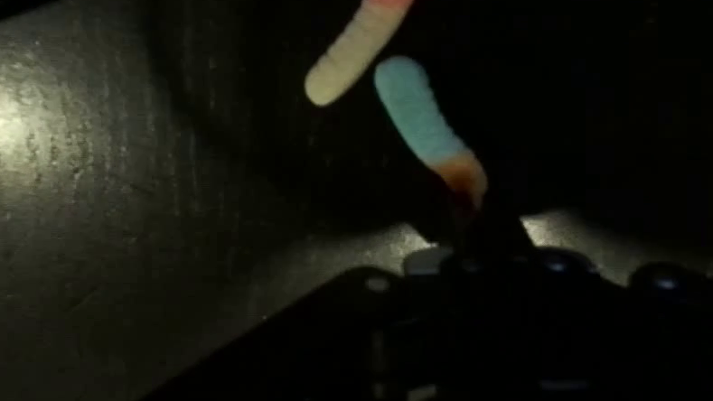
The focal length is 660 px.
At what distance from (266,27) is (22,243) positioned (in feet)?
0.29

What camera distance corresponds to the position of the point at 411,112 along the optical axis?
0.543ft

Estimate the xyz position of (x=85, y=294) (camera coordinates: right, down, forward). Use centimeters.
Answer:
(-7.5, 2.6, 18.6)

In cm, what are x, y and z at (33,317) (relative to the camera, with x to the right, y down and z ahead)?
(-9.0, 3.2, 18.8)

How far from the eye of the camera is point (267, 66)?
0.17m

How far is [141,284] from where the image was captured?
0.19m

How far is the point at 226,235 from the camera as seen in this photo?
0.597 ft

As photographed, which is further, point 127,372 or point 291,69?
point 127,372

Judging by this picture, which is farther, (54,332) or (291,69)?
(54,332)

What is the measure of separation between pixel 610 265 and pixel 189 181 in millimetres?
118

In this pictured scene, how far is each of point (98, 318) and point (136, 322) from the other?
0.01m

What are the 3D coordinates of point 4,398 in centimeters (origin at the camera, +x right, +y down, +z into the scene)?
(-10.1, 5.7, 19.6)

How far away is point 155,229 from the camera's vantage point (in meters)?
0.18

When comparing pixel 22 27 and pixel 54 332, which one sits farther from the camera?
pixel 54 332

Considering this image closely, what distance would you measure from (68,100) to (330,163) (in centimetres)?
7.0

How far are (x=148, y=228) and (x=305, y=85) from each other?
0.06 metres

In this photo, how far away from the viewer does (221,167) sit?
0.18m

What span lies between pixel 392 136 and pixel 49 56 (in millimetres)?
90

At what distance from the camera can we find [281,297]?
188mm

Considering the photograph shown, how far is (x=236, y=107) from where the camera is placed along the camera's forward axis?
0.563 ft

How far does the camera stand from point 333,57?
0.539ft
